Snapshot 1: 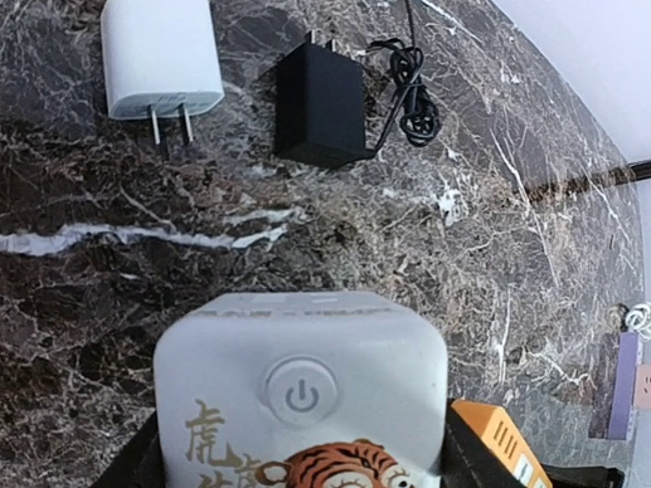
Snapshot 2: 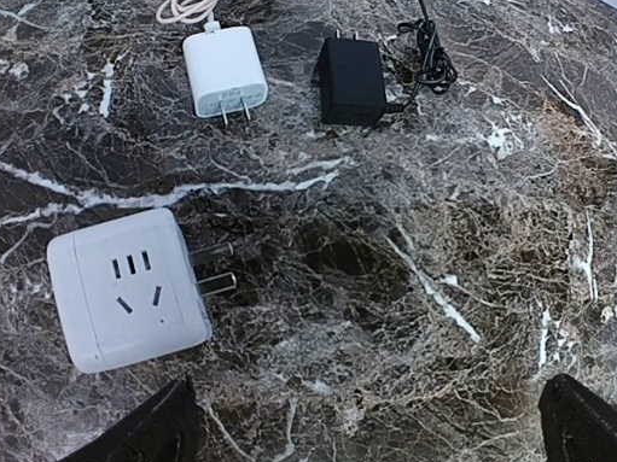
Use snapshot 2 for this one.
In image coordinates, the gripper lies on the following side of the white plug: right.
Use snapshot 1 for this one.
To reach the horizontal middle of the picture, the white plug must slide right.
